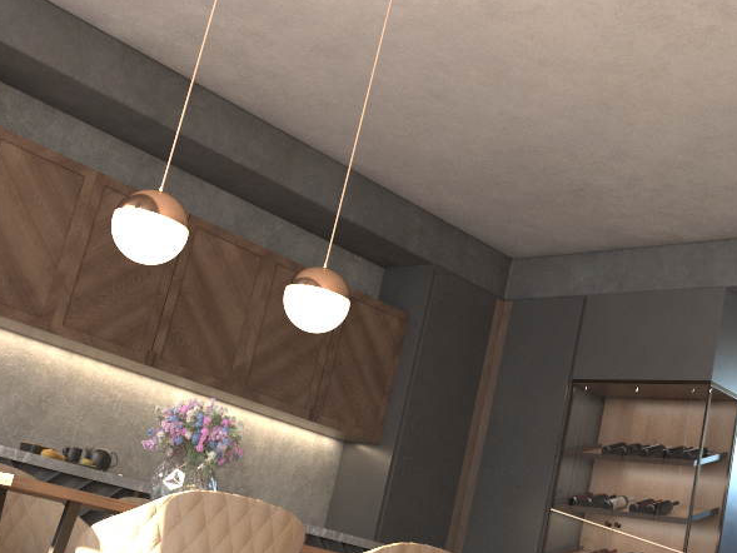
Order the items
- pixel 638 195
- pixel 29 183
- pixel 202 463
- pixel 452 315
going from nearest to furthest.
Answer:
pixel 202 463 < pixel 29 183 < pixel 638 195 < pixel 452 315

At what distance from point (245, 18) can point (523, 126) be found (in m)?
1.46

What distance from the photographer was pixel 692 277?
644 centimetres

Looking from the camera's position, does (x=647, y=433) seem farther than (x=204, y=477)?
Yes

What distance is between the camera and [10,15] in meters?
5.40

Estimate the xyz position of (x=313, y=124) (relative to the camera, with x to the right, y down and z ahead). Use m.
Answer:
(-0.30, -0.84, 6.20)

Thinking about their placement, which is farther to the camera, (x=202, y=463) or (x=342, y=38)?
(x=342, y=38)

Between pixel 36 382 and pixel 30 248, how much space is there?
77cm

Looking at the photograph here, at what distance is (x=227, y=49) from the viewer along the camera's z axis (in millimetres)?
5559

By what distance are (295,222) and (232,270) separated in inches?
31.9

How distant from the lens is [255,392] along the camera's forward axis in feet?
20.8

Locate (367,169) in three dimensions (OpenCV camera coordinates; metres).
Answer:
(0.00, -0.64, 6.65)

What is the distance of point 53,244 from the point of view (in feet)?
18.4

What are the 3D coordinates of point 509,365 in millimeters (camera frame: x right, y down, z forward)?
(936, 592, 7252)

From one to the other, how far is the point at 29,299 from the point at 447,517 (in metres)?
3.00

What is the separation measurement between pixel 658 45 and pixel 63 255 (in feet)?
9.98

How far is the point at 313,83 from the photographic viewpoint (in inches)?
224

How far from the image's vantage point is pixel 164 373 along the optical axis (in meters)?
6.02

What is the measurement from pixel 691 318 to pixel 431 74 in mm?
2247

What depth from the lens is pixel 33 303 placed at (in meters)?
5.51

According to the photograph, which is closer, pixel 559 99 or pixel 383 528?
pixel 559 99

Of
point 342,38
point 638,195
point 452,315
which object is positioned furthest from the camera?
point 452,315

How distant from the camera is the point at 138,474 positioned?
20.3ft
